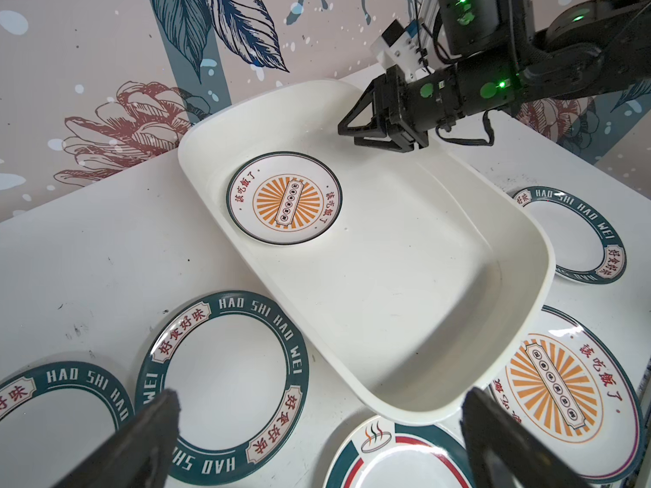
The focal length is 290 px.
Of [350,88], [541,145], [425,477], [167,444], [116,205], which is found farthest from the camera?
[541,145]

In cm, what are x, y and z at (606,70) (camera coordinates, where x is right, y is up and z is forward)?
(23.3, 13.5, 24.2)

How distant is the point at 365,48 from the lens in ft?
2.30

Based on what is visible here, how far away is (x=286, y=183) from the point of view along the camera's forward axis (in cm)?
47.8

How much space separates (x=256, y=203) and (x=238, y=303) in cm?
15.6

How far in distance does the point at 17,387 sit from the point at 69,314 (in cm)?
8.0

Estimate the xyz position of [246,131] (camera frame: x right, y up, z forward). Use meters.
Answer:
(-0.132, 0.176, 0.477)

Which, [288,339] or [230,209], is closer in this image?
[288,339]

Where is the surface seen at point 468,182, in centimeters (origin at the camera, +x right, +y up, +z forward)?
(20.9, 8.5, 42.9)

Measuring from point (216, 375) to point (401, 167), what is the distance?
15.74 inches

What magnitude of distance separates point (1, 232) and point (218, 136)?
1.057 feet

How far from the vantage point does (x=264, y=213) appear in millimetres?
445

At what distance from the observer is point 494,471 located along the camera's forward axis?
0.08m

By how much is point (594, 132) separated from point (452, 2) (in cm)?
58.2

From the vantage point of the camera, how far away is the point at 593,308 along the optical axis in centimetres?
42.9

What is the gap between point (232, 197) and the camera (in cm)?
44.5

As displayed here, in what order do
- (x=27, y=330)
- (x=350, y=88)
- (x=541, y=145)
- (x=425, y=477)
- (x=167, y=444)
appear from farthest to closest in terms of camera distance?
1. (x=541, y=145)
2. (x=350, y=88)
3. (x=27, y=330)
4. (x=425, y=477)
5. (x=167, y=444)

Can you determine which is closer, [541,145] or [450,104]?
[450,104]

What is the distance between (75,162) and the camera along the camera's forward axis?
436 millimetres

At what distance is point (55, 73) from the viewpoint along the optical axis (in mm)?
360

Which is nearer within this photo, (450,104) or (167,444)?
(167,444)

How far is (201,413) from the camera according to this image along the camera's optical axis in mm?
309

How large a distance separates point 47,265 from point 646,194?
1.07 metres
